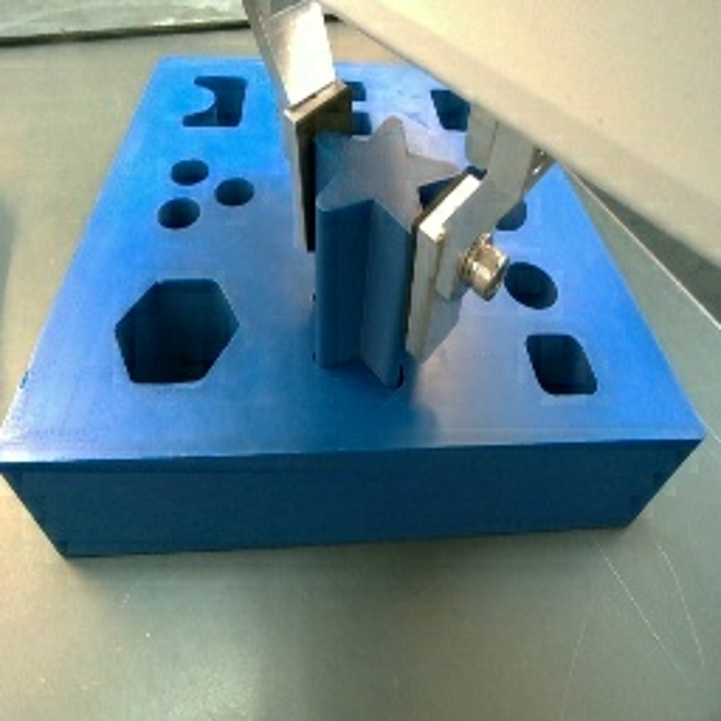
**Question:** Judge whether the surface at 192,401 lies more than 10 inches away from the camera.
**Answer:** Nope.

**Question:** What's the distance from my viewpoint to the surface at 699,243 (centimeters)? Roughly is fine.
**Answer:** Estimated at 6 centimeters.

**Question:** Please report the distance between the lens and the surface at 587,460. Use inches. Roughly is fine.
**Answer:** The camera is 6 inches from the surface at 587,460.

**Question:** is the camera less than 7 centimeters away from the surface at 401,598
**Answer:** Nope.

